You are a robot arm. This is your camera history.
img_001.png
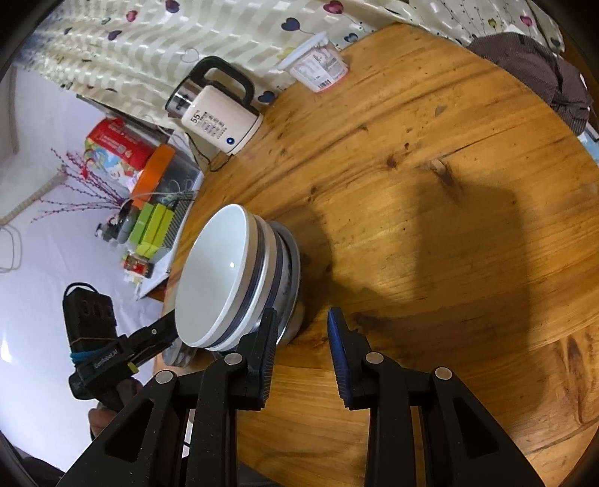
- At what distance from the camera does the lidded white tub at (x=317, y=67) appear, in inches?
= 11.3
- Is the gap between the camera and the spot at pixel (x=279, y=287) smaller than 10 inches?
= Yes
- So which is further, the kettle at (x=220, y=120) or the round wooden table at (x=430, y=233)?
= kettle
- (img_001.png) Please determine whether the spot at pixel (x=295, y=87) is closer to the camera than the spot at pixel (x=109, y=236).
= Yes
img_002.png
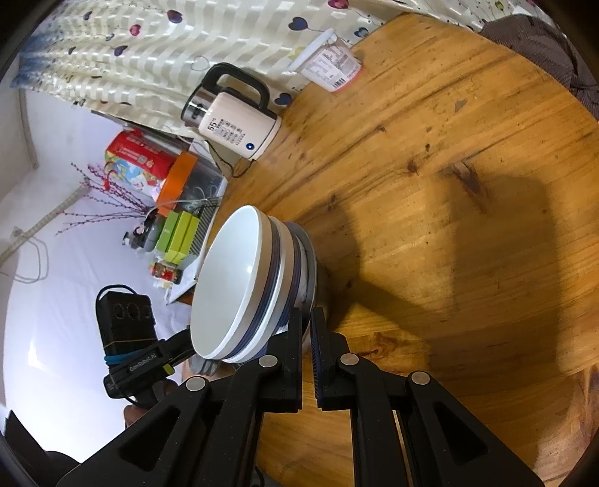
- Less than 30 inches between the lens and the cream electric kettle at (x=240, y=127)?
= Yes
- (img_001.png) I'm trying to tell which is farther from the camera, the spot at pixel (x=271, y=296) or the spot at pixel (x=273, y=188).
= spot at pixel (x=273, y=188)
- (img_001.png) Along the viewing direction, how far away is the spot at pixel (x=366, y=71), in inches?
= 10.7
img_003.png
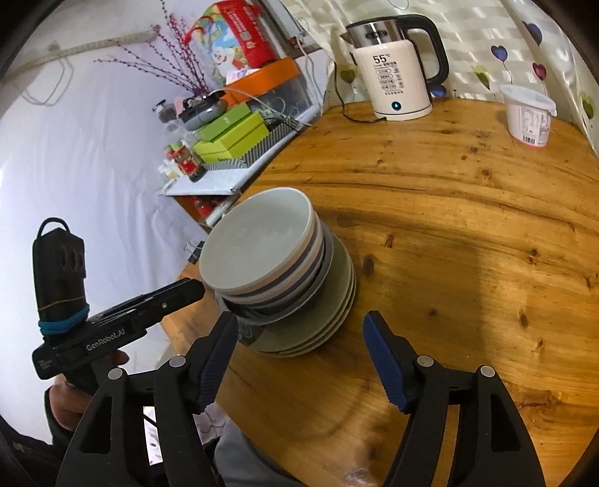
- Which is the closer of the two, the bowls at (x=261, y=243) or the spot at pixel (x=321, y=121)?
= bowls at (x=261, y=243)
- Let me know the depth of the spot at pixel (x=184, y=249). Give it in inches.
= 46.1
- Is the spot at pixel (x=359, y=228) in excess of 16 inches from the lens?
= No
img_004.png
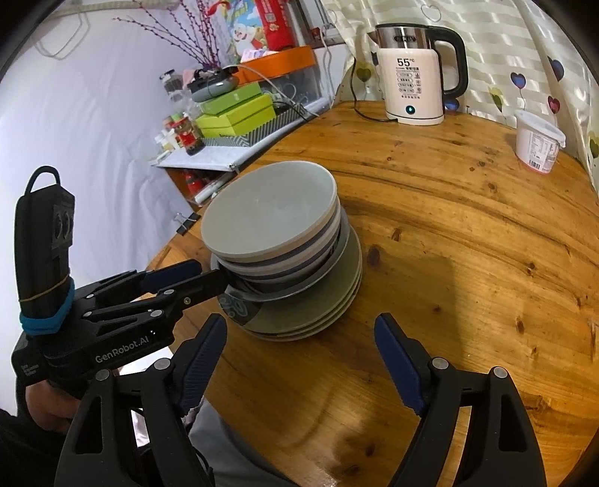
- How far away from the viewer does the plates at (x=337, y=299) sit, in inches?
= 7.0
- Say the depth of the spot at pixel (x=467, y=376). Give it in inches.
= 2.5
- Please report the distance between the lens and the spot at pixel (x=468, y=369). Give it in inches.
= 5.2
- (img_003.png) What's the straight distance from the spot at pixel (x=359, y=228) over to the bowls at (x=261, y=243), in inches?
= 5.4
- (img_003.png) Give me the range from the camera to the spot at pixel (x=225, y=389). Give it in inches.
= 8.6
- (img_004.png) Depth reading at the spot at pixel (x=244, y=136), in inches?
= 20.2
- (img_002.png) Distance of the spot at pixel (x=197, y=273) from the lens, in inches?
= 26.5
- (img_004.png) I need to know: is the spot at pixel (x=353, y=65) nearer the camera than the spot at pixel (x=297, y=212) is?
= No
